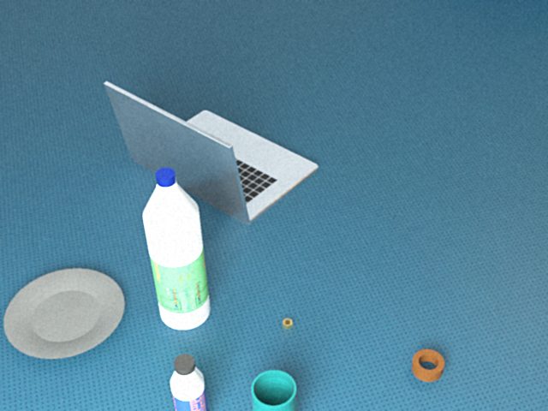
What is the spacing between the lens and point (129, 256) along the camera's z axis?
1.519 meters

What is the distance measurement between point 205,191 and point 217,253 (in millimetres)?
148

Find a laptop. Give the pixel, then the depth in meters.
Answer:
[210, 157], 1.485 meters

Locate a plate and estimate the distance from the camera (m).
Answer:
[63,313], 1.408 m

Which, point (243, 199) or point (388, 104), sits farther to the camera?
point (388, 104)

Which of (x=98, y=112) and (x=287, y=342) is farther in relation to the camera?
(x=98, y=112)

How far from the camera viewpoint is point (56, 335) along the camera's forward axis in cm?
137.2

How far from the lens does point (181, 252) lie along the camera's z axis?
126.0 centimetres

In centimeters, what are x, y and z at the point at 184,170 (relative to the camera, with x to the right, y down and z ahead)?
(-18.0, -7.0, 159.9)

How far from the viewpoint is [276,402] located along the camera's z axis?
1253 mm

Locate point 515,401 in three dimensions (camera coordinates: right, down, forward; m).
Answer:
(0.379, 0.308, 1.253)

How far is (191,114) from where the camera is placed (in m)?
1.871

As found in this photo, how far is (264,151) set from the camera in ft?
5.691

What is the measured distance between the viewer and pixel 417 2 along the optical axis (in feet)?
7.413

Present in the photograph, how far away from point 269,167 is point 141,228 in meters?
0.305

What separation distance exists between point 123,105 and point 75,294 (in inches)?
15.45

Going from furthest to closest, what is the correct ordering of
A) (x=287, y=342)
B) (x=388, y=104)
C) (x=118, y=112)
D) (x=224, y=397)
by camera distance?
1. (x=388, y=104)
2. (x=118, y=112)
3. (x=287, y=342)
4. (x=224, y=397)

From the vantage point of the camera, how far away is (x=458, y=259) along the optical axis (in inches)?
58.64

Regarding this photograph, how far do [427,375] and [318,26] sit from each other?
118.5cm
